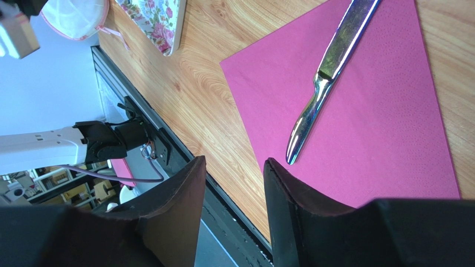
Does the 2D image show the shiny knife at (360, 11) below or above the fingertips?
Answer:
above
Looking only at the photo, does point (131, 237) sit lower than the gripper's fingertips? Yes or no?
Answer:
yes
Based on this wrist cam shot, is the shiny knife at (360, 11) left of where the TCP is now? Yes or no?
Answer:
no
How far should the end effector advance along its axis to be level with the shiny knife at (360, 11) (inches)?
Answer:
3.7 inches
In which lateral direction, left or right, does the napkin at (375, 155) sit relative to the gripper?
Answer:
right
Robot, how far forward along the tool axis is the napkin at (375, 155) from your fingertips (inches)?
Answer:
1.3 inches
